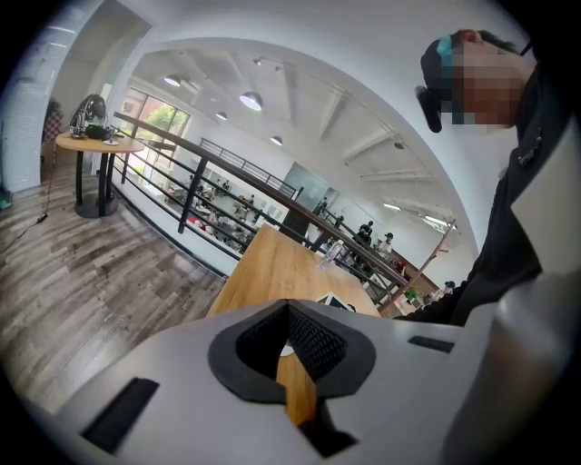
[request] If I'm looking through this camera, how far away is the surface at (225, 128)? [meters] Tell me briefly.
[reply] The camera sees the surface at (225, 128) at a depth of 5.823 m.
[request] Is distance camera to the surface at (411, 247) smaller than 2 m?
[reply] No
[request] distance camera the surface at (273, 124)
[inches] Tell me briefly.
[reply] The distance between the lens and the surface at (273, 124) is 212.8 in.
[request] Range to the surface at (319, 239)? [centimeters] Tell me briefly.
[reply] Looking through the camera, the surface at (319, 239) is about 121.2 cm away.
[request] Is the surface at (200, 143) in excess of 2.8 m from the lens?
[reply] Yes
